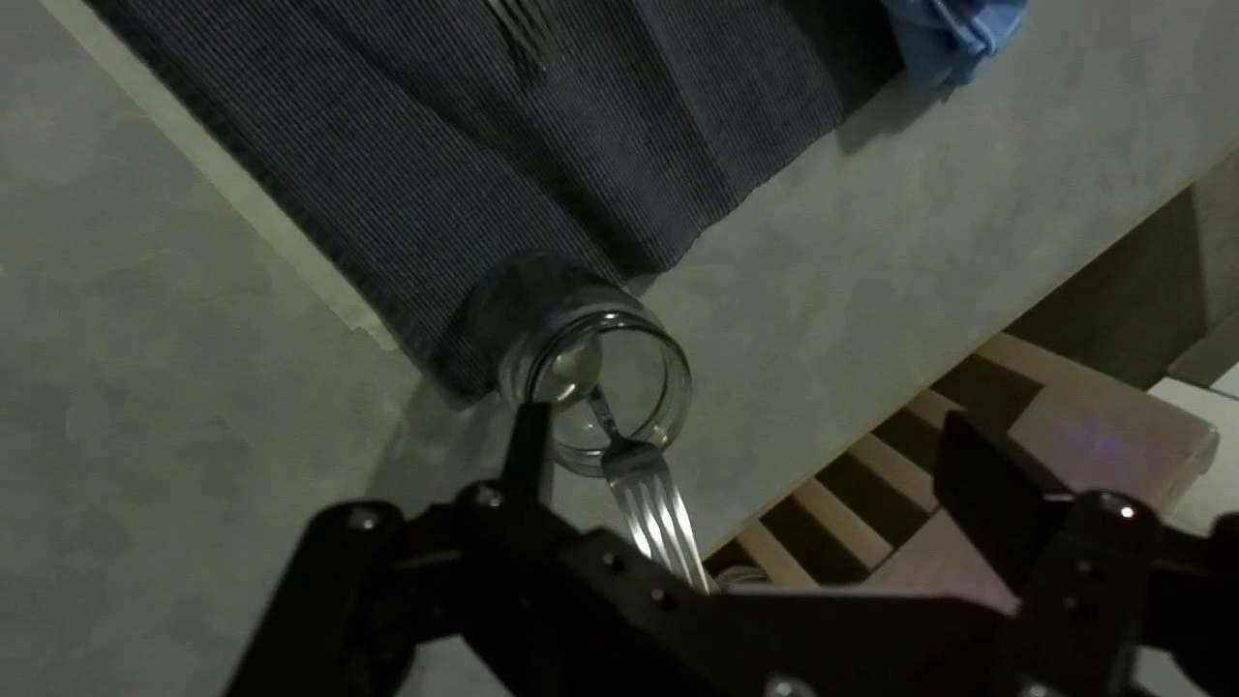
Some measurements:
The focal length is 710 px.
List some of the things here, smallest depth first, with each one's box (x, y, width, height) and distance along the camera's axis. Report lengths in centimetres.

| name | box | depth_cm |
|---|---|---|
| clear glass jar | [469, 254, 223, 222] | 28.1 |
| silver metal fork | [587, 386, 124, 207] | 30.0 |
| dark striped cloth placemat | [87, 0, 813, 396] | 35.4 |

